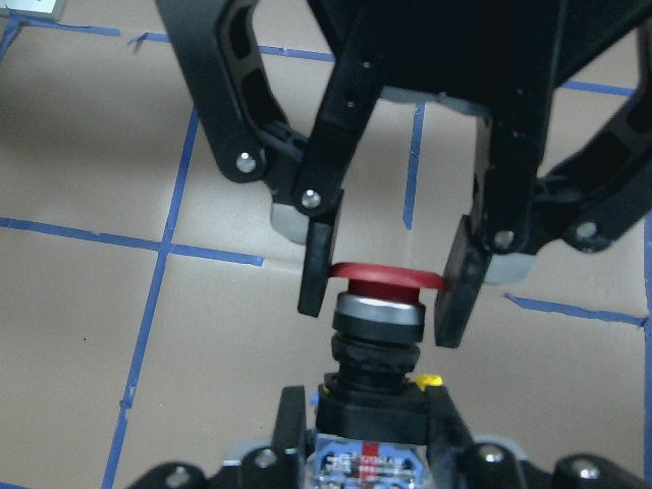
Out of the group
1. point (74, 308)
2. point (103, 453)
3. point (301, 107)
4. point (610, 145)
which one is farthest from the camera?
point (301, 107)

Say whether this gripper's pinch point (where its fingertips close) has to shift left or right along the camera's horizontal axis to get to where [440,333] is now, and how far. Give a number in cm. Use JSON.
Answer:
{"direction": "right", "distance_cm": 2.3}

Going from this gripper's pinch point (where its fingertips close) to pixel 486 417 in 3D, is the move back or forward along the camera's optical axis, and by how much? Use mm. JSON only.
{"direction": "forward", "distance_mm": 273}

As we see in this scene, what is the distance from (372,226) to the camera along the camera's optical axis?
0.481 m

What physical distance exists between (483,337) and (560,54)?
38.7cm

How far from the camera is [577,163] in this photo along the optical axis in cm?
13.0

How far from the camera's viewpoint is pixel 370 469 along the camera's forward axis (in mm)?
133

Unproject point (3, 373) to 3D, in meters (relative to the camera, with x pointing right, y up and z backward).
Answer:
(-0.315, -0.125, -0.457)

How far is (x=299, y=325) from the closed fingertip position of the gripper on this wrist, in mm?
303

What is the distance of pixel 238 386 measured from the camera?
447 mm

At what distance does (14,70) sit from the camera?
0.540 metres

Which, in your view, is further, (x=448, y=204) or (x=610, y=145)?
(x=448, y=204)

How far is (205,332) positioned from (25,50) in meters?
0.397

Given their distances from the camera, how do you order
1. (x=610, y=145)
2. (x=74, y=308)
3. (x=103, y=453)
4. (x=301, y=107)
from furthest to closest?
1. (x=301, y=107)
2. (x=74, y=308)
3. (x=103, y=453)
4. (x=610, y=145)

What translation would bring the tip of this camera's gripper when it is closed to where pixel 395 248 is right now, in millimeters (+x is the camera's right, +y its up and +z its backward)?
(56, 54, -315)

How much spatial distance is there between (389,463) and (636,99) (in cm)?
11.0

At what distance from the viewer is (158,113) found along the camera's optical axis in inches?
20.49

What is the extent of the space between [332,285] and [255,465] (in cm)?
36.1

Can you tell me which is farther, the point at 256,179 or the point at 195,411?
the point at 195,411

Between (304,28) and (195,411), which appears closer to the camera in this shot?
(195,411)

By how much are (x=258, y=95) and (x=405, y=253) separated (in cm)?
35.7

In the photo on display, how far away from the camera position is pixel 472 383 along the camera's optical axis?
441 mm

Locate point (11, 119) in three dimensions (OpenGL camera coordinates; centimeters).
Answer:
(-35.2, 13.9, -52.4)

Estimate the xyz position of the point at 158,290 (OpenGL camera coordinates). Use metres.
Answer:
(-0.169, -0.046, -0.472)

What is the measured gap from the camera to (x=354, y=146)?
0.116m

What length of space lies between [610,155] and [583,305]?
0.384 meters

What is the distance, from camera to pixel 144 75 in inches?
20.96
